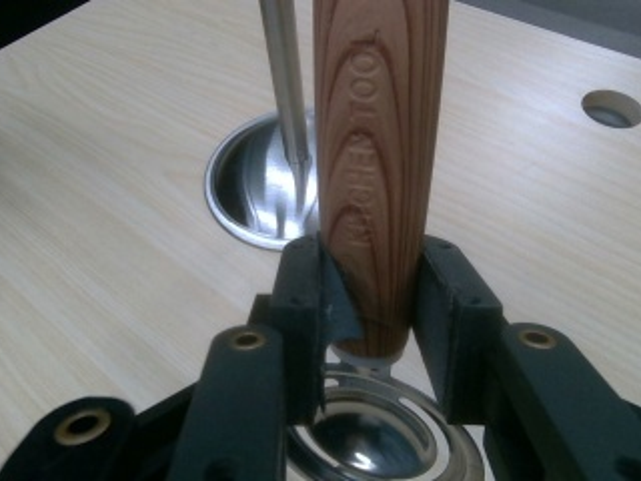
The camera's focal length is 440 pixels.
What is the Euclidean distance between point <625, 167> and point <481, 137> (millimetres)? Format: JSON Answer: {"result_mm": 112}
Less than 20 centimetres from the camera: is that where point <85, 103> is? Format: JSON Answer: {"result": false}
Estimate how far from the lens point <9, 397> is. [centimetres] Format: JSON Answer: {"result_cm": 26.5}
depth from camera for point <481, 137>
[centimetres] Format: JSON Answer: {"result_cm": 35.9}
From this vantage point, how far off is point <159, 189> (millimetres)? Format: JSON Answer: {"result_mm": 348}
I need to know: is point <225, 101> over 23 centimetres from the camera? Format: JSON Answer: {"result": true}
